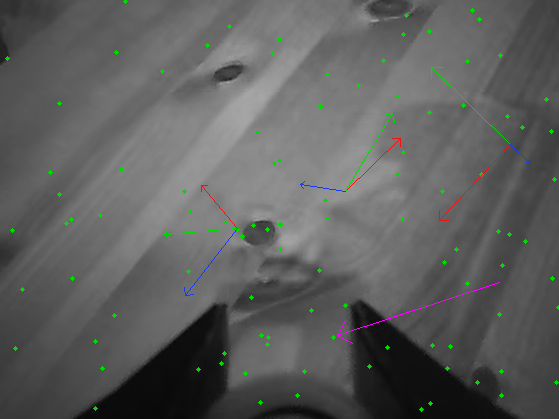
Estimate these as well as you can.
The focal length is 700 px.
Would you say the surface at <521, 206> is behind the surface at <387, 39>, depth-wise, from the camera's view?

Nope

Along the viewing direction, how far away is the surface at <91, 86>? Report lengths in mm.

368 mm

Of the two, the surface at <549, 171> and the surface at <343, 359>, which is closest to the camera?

The surface at <343, 359>

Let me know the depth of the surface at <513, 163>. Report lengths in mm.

344 mm

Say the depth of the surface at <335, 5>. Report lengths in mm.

417 mm

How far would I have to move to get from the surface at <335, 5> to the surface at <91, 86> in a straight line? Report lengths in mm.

155 mm

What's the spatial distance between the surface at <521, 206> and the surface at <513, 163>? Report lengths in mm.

26 mm

